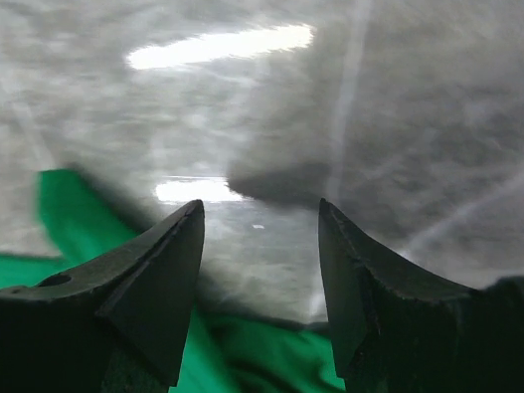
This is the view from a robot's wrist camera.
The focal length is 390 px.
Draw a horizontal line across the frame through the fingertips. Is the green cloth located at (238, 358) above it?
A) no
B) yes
A
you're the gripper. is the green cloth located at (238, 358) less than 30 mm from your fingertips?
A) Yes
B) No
B
